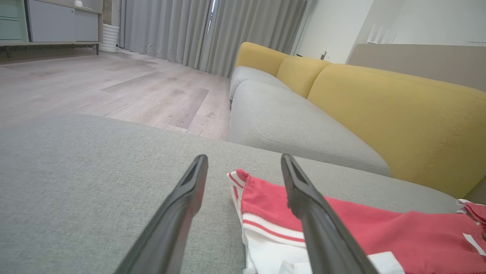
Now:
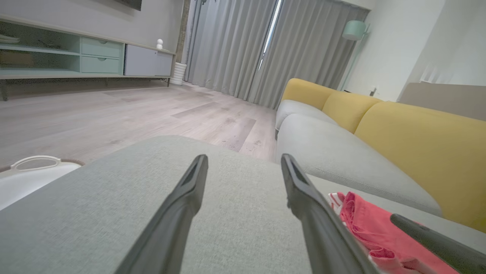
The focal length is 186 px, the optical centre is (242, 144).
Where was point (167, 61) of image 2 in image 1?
[91, 22]
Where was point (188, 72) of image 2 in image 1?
[123, 36]
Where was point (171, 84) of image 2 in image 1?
[101, 52]
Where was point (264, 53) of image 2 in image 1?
[212, 13]
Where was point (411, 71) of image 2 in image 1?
[358, 32]
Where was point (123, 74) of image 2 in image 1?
[30, 41]
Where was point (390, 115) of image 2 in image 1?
[340, 77]
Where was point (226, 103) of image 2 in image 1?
[173, 72]
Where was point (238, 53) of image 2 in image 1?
[182, 13]
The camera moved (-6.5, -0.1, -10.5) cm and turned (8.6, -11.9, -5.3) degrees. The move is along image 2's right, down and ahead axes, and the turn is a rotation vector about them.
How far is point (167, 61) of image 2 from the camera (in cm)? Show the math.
Same point in image 1: (91, 22)
Lens distortion: too large to triangulate
Estimated depth ≈ 255.6 cm
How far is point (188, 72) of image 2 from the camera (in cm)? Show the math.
Same point in image 1: (123, 36)
Lens distortion: small
Without the rotation = (123, 36) rotated by (-8.6, 11.9, 5.3) degrees = (185, 71)
Disparity in x = 185 - 188 = -3 px, too small to triangulate
Estimated depth ≈ 375.8 cm
